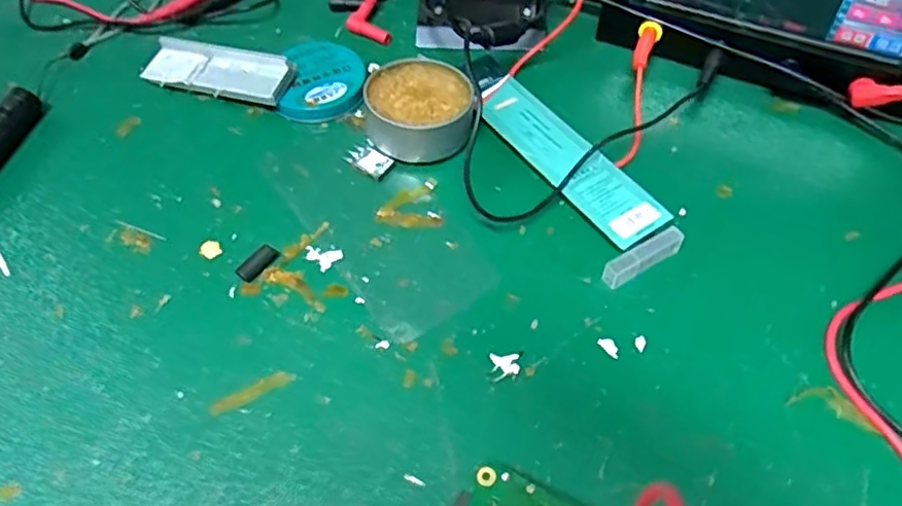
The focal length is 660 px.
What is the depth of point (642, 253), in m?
0.343
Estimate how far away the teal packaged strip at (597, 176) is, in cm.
38.8
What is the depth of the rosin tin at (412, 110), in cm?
39.9
